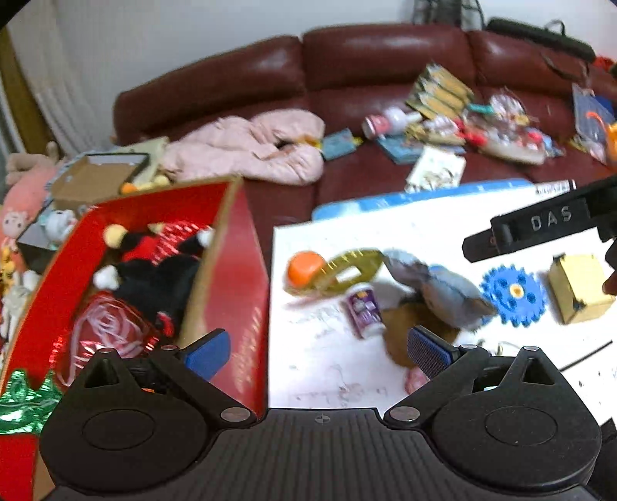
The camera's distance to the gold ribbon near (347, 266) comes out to 357 millimetres.
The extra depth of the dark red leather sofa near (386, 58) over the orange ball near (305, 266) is 417 millimetres.
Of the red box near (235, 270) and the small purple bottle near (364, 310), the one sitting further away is the small purple bottle.
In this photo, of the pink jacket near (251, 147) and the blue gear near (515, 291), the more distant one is the pink jacket.
